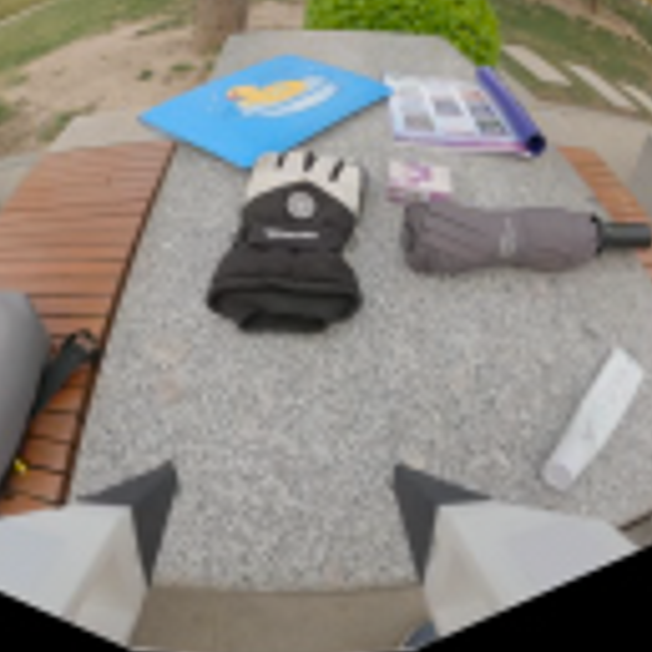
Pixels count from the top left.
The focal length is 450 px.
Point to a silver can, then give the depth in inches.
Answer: This photo doesn't show any silver can.
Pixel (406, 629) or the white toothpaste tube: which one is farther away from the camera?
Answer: Pixel (406, 629)
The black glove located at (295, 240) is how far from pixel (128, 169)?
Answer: 37.7 inches
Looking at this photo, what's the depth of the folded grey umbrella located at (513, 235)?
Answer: 15.0 inches
